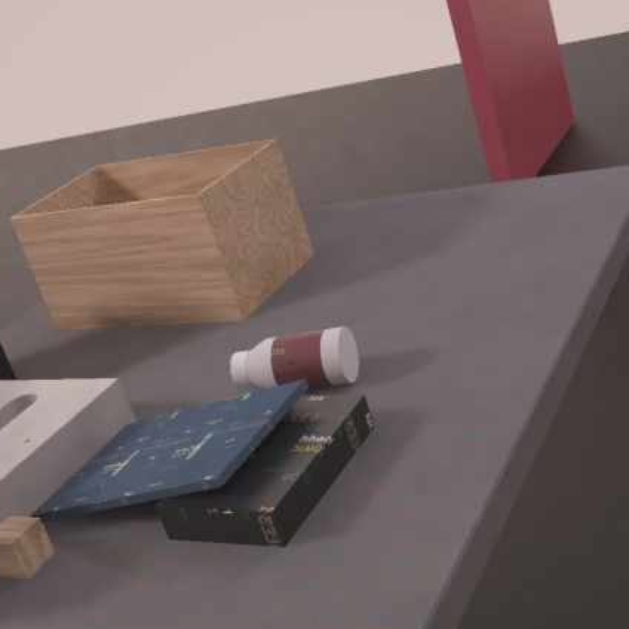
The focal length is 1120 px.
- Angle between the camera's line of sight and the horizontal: 22°
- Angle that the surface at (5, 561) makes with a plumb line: 0°
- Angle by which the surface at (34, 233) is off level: 90°
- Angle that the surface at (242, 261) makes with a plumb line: 0°
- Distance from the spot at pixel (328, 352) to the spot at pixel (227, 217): 25.1 centimeters
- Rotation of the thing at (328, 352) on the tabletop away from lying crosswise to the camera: 16°
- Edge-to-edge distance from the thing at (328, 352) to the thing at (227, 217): 14.9 centimeters
